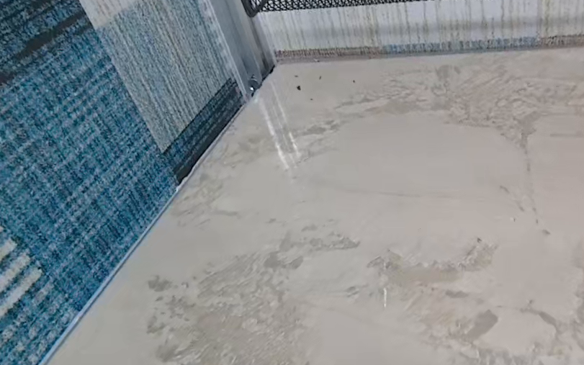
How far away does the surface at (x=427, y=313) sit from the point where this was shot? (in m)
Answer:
Estimated at 0.241 meters.
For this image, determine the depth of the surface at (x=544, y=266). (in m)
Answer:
About 0.235 meters.
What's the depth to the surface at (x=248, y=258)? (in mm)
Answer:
Somewhere near 318 millimeters.
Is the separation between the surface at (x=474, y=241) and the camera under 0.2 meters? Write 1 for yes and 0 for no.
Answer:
0
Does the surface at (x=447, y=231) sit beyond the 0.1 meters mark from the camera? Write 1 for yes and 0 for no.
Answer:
1
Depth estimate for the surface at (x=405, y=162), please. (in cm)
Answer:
Roughly 33.9 centimeters from the viewpoint.
